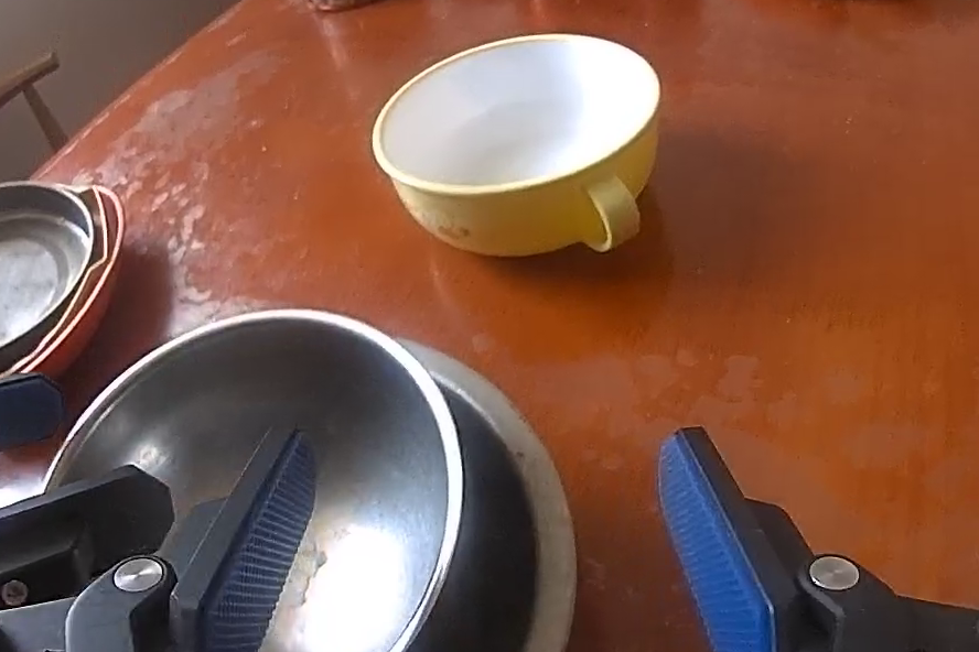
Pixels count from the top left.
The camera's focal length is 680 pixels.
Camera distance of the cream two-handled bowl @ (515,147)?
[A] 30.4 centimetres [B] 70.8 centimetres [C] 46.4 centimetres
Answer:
A
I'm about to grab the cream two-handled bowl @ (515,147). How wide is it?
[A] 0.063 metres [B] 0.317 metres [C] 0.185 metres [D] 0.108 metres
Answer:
D
